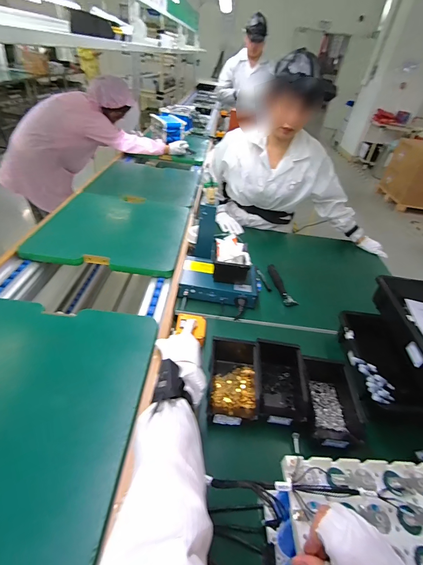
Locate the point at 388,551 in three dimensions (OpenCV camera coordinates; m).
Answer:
(0.185, 0.280, 0.311)

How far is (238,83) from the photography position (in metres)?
2.33

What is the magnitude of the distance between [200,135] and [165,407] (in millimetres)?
2335

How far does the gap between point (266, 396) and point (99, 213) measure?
1.03 metres

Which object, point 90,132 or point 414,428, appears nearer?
point 414,428

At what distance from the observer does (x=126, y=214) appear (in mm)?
1357

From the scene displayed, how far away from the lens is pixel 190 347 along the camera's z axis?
66.3cm

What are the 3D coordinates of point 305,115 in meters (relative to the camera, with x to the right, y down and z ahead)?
(0.303, -0.536, 0.955)

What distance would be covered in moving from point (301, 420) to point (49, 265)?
0.85 m

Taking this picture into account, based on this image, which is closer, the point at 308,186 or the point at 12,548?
the point at 12,548

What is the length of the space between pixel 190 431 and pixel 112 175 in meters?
1.52

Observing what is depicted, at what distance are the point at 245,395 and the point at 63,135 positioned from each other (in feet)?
5.70

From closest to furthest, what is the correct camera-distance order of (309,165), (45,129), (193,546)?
(193,546), (309,165), (45,129)

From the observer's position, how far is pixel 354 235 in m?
1.27

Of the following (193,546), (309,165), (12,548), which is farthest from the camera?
(309,165)

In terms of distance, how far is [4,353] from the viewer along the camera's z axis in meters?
0.67

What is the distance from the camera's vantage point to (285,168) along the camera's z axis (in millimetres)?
1102

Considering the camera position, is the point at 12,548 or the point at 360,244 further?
the point at 360,244

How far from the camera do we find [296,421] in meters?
0.59

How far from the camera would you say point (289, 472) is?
414mm

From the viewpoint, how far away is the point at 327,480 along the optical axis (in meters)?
0.41

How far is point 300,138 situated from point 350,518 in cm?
112.2

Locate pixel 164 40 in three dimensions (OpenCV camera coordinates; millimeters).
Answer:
(-294, -1500, 1846)
